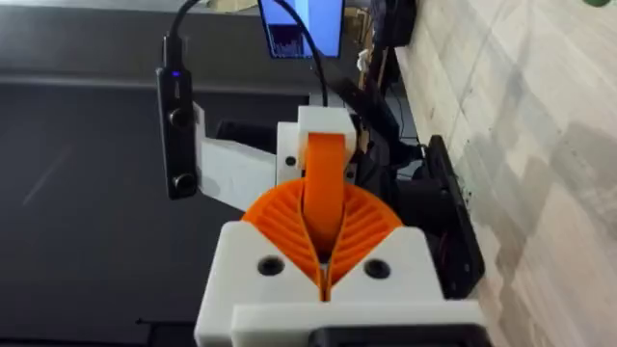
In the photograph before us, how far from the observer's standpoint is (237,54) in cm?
341.2

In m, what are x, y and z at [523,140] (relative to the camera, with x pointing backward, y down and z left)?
(-0.289, -0.023, -0.173)

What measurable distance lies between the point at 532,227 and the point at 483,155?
10.3 centimetres

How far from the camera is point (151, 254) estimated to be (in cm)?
236.5

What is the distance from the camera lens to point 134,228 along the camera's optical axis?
2.494m

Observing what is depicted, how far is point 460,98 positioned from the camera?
42.0cm

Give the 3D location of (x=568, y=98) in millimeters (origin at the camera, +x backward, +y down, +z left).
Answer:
(-240, -47, -174)

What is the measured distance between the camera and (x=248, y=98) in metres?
3.721

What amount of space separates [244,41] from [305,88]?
72.2 cm

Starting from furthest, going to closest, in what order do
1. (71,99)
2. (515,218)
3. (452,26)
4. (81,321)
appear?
(71,99), (81,321), (452,26), (515,218)

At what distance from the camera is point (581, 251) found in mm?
218

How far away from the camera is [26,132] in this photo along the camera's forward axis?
3.108 meters

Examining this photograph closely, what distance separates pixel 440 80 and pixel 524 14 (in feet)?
0.633

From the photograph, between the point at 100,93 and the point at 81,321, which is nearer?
the point at 81,321

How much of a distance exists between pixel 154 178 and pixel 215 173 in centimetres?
275.5

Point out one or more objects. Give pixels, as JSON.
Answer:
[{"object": "wedge", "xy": [325, 179]}]

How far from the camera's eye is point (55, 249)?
237.7cm

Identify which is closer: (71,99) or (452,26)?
(452,26)
